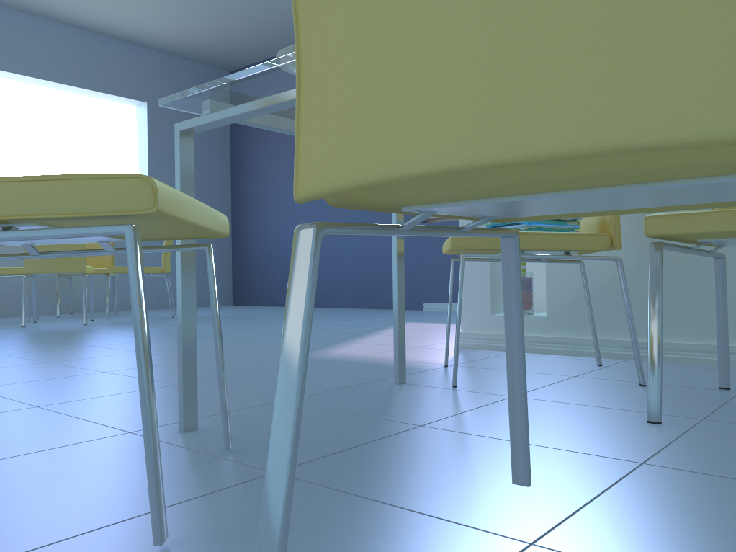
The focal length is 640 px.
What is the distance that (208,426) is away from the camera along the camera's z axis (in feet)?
3.90

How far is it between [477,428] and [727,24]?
925 mm

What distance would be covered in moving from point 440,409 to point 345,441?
0.31 metres

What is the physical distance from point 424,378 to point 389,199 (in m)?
1.27

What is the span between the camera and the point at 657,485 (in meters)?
0.82

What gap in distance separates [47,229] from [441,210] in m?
0.40

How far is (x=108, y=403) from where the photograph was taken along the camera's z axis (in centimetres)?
142

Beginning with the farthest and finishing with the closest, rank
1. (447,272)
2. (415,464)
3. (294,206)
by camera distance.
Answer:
(294,206) → (447,272) → (415,464)

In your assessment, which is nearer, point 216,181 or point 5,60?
point 5,60

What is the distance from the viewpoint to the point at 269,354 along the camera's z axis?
2.30 metres

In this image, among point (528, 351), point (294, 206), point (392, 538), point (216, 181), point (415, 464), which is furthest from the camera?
point (216, 181)

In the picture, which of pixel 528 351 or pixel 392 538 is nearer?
pixel 392 538

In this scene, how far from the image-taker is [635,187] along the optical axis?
0.43 m

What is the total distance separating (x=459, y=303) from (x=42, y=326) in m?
3.28

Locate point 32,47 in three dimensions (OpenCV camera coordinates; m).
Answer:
(-2.79, -1.90, 5.31)

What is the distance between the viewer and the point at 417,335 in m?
2.98

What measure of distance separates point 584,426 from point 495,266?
128 cm

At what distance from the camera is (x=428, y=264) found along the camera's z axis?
17.0 ft

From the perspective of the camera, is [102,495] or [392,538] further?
[102,495]

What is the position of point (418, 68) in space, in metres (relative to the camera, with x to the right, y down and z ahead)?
(0.03, -0.13, 0.40)

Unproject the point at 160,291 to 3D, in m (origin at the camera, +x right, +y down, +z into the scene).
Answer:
(-2.01, 0.15, 6.18)

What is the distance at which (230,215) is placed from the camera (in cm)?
683

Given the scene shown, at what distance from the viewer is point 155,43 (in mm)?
5995
